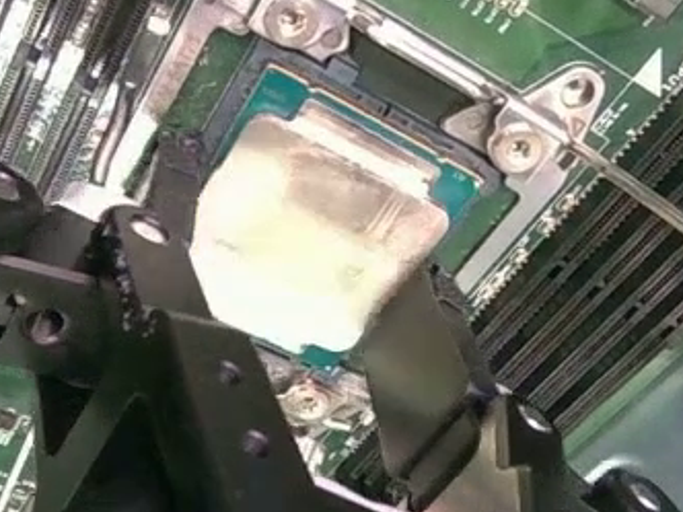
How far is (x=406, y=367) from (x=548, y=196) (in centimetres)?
4.4

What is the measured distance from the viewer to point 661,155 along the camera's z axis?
0.16 meters

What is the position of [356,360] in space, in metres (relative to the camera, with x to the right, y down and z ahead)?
(0.003, 0.022, 0.173)

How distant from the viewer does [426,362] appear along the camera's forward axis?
13.9cm

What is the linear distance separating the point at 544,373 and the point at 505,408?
6.8 centimetres

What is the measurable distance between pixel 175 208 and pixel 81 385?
0.03m

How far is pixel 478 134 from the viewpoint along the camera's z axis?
15.0 centimetres

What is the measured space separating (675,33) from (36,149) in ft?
0.37

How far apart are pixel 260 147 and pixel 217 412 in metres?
0.07

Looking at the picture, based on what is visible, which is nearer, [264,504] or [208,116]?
[264,504]

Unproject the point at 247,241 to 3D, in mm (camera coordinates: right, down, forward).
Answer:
(-17, -3, 151)

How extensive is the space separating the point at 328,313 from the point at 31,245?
0.07 metres

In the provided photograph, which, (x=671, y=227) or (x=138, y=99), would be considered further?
(x=671, y=227)

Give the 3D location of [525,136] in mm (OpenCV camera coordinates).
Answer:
(31, -21, 147)

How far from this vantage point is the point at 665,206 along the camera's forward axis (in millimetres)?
160

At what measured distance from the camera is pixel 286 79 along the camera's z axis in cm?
13.9

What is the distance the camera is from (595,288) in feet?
0.56

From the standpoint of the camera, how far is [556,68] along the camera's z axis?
0.15m

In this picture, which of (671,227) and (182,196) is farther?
(671,227)

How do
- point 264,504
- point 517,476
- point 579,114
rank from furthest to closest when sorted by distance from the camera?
point 579,114, point 517,476, point 264,504

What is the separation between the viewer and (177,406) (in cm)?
7.8

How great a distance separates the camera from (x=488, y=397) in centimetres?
12.5

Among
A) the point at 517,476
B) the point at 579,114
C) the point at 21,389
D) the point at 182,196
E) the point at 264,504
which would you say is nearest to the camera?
the point at 264,504
